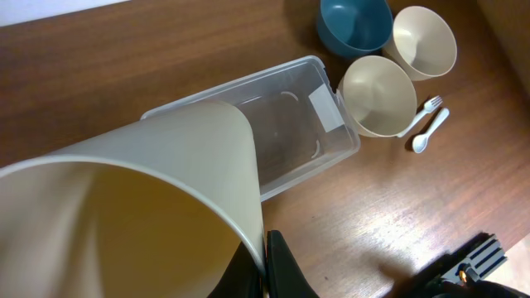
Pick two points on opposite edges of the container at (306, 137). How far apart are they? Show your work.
Physical span ≈ 18.5 cm
Edge pixels: (233, 81), (274, 194)
Span in pixels = √((274 − 233)² + (194 − 81)²) = 120 px
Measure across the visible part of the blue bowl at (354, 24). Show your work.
Physical span ≈ 16.5 cm
Edge pixels: (317, 29), (392, 29)
Span in pixels = 392 − 317 = 75 px
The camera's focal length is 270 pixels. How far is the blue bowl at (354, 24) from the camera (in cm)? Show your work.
Distance from the camera = focal length × physical span ÷ span in pixels = 270 × 16.5 ÷ 75 = 59.4 cm
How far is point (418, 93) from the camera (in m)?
0.631
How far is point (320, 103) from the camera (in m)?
0.505
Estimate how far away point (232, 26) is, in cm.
54.2
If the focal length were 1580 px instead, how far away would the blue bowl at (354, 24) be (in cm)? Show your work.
Distance from the camera = focal length × physical span ÷ span in pixels = 1580 × 16.5 ÷ 75 = 347.6 cm
